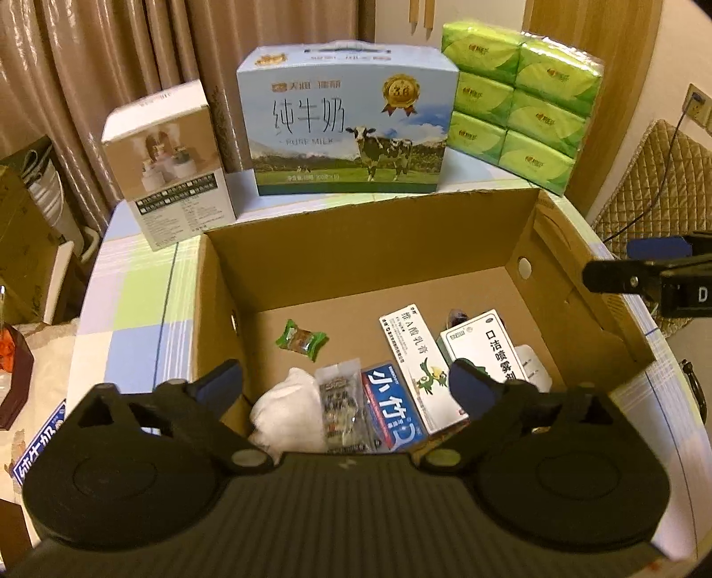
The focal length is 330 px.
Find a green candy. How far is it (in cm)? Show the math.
Position in the image: (301, 339)
Opposite edges: (283, 332), (321, 348)
Size in the image = √((321 - 283)² + (348 - 332)²) = 41 px
Actual size ≈ 4.3 cm
Distance = focal length × actual size / size in the image = 330 × 4.3 / 41 = 34.6 cm
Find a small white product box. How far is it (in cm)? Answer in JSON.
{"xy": [169, 165], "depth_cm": 34.1}
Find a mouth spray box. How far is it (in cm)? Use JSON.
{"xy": [485, 345], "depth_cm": 26.5}
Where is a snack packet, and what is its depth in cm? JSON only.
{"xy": [343, 407], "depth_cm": 25.0}
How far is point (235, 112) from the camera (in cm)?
114.7
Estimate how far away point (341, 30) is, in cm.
101.0
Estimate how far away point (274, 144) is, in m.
0.418
